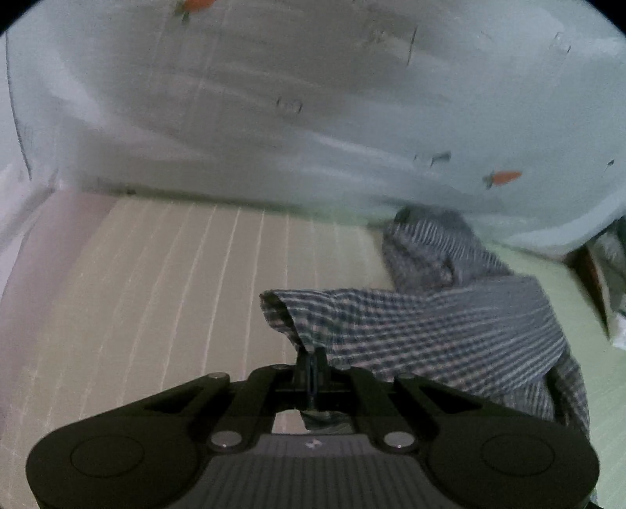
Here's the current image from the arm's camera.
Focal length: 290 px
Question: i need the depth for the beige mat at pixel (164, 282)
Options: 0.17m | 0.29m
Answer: 0.29m

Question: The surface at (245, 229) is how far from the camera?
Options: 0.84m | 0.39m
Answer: 0.39m

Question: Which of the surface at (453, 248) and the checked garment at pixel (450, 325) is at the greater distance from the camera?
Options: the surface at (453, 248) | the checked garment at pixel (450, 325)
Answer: the surface at (453, 248)

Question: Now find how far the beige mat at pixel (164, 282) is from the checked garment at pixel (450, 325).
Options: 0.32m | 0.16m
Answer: 0.32m

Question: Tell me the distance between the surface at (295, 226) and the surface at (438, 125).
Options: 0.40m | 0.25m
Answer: 0.25m

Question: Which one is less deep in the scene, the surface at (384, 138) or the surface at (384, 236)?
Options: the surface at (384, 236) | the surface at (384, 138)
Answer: the surface at (384, 138)

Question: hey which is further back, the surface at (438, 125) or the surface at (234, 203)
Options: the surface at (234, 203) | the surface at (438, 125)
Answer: the surface at (234, 203)

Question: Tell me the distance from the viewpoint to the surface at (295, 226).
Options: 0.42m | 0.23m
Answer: 0.42m

